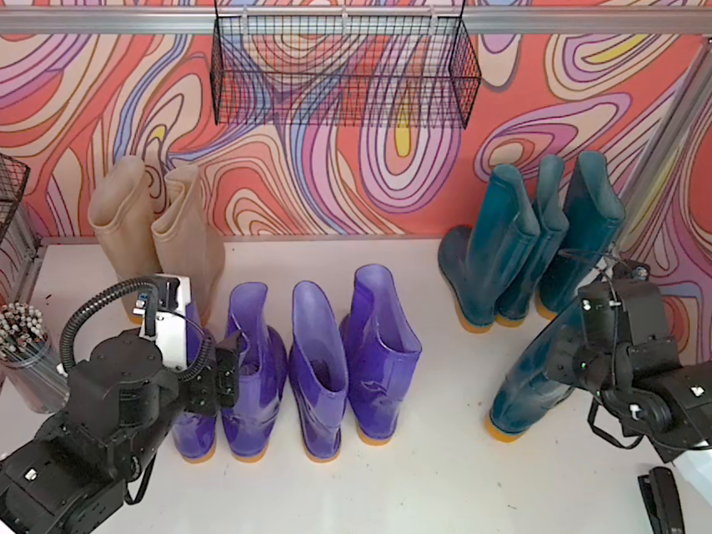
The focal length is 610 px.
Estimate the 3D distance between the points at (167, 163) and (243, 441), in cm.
53.6
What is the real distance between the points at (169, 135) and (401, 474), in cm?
69.9
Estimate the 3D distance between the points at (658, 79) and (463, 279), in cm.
44.9
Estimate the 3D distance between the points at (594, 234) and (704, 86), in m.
0.325
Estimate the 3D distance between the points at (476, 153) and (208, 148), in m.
0.494
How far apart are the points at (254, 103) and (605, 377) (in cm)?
71.9
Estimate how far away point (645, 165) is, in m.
1.114
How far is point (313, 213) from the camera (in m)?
1.232
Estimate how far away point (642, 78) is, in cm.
100.4
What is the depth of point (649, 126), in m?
1.078
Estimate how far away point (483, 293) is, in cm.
100.3
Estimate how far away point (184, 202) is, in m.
0.902
